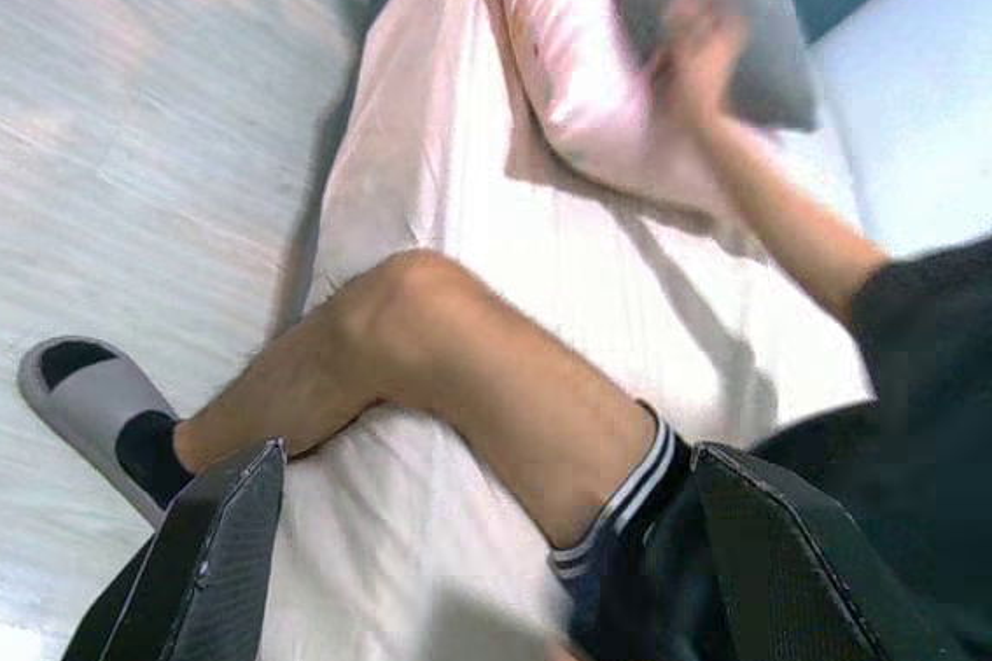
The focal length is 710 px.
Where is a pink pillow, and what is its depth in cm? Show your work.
Location: (604, 125)
Edge pixels: (541, 123), (644, 72)
Size in pixels = √((644 − 541)² + (123 − 72)²) = 115 px
Real size ≈ 9.7 cm
Distance = focal length × real size / size in pixels = 710 × 9.7 / 115 = 59.9 cm
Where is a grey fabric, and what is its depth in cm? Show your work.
Location: (88, 410)
Edge pixels: (81, 452), (150, 380)
Size in pixels = √((150 − 81)² + (452 − 380)²) = 100 px
Real size ≈ 8.7 cm
Distance = focal length × real size / size in pixels = 710 × 8.7 / 100 = 61.8 cm
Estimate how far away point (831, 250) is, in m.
0.54
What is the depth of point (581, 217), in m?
0.64
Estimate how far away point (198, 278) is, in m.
0.86
